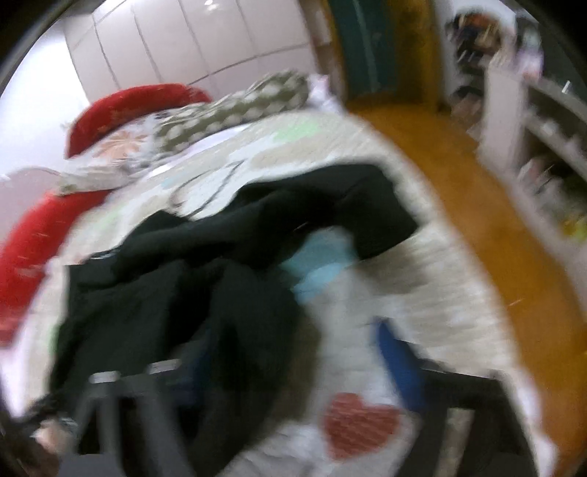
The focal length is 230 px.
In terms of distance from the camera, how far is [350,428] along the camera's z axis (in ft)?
0.310

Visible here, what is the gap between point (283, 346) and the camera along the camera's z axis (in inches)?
4.13

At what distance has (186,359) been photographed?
71 mm

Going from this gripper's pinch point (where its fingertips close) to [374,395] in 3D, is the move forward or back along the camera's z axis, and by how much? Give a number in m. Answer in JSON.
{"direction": "back", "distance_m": 0.027}

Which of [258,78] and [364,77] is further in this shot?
[364,77]

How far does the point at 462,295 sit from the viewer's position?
12.9 centimetres

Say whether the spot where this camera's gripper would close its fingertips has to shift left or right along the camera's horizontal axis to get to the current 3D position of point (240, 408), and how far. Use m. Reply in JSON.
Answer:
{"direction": "left", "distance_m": 0.027}

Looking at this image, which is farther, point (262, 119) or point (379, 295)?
point (262, 119)

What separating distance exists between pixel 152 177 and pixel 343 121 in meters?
0.449

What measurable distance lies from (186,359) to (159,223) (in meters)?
0.164

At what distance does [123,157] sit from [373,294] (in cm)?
71.3

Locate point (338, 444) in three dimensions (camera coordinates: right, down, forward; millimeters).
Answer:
(23, 98, 90)

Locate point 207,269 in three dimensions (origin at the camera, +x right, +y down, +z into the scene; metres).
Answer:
(-0.051, 0.005, 0.126)

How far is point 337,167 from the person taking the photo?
0.384ft

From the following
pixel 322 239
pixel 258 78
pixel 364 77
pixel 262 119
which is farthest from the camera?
pixel 364 77

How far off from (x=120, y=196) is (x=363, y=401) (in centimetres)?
67.6

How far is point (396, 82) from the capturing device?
6.609ft

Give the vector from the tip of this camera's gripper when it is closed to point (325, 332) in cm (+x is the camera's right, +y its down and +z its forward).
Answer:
(1.8, 0.7, 0.2)

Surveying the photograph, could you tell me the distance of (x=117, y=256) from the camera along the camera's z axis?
0.496ft

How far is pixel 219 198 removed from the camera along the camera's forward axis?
0.253 metres

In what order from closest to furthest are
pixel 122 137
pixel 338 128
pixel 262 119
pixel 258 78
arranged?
1. pixel 338 128
2. pixel 262 119
3. pixel 122 137
4. pixel 258 78

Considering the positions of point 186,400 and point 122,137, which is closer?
point 186,400

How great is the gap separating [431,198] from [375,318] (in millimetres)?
155

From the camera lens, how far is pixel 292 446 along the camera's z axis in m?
0.094

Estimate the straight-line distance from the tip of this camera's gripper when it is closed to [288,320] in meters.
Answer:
0.019

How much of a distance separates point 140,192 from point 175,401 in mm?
493

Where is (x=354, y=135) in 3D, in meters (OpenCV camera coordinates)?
(0.090, -0.187, 0.294)
